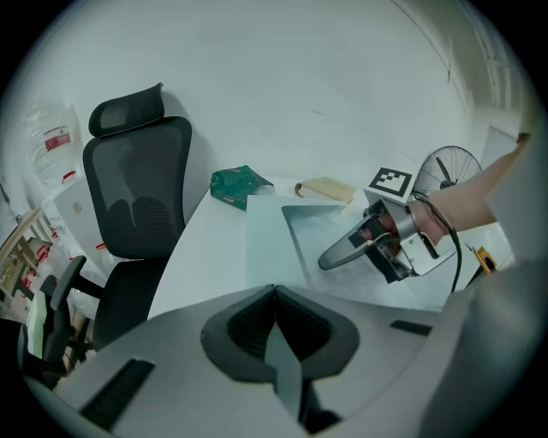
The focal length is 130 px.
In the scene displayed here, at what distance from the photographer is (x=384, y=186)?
0.489ft

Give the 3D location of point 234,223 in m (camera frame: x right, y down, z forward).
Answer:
(-0.088, 0.009, 0.281)

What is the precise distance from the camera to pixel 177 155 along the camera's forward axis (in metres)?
0.37

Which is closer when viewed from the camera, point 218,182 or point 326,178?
point 218,182

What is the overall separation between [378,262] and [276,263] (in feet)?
0.51

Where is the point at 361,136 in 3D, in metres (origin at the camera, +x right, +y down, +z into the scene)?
(0.453, -0.430, 0.522)

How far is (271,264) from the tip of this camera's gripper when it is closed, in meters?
0.03

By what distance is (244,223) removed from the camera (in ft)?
0.94

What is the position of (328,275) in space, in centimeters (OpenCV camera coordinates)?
(9.4, 9.6, 20.4)

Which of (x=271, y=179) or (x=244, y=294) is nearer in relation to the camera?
(x=244, y=294)

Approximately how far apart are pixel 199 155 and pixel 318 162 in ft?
1.78

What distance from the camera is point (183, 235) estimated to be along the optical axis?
23.3 cm

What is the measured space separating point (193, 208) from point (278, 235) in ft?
1.95

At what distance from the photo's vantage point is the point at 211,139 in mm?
455

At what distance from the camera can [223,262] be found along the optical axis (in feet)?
0.67

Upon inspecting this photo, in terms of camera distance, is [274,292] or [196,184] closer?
[274,292]

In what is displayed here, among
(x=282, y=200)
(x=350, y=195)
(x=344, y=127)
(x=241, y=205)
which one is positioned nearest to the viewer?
(x=282, y=200)

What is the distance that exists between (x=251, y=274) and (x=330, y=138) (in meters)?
0.66

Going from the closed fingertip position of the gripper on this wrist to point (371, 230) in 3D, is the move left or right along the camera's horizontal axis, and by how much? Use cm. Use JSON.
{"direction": "right", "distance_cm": 12.4}

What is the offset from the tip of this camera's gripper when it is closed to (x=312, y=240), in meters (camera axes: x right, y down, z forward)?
(0.075, -0.009, 0.155)

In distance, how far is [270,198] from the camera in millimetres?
259

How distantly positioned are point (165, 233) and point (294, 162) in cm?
64.6

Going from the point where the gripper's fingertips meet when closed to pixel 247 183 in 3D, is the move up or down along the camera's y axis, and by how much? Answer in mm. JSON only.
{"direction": "up", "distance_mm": 135}

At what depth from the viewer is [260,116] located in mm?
438

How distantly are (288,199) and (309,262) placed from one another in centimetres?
12.9

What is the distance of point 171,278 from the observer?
161mm

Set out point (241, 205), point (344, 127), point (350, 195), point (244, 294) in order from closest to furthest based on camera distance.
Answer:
point (244, 294)
point (241, 205)
point (350, 195)
point (344, 127)
